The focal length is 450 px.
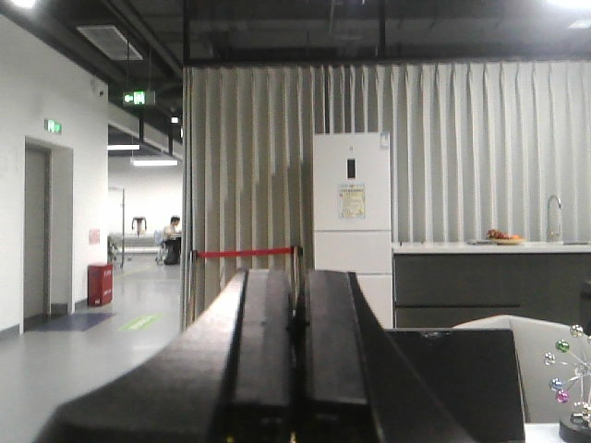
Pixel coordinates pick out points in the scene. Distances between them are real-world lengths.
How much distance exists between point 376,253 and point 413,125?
1413 millimetres

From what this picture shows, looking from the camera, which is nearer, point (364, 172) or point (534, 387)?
point (534, 387)

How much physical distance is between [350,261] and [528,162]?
1971 mm

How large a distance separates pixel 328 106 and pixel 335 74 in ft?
1.016

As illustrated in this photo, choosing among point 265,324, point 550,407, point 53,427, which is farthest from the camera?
point 550,407

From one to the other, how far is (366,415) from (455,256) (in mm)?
3702

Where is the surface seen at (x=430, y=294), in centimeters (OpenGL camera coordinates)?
(104.1, -72.8, -352.2)

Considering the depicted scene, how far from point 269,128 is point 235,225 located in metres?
0.959

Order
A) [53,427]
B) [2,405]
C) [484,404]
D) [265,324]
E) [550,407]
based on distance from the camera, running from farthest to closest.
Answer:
[2,405] > [550,407] > [484,404] > [265,324] > [53,427]

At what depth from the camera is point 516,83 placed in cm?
412.1

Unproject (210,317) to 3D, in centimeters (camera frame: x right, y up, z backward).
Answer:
(-1.7, -2.3, -9.1)

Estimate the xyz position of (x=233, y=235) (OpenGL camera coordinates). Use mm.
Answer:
(-590, -325, -4225)

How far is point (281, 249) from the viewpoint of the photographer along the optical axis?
416.6 cm

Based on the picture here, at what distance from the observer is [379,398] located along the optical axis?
7.5 centimetres

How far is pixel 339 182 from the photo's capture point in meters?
3.452

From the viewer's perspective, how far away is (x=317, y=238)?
345.4 centimetres

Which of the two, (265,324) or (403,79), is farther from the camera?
(403,79)

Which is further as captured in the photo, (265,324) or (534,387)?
(534,387)

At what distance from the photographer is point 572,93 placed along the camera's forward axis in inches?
160.67

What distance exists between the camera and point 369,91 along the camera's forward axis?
4214mm

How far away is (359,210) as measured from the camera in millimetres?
3434

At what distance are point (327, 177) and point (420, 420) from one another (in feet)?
11.165

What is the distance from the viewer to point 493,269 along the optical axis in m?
3.530
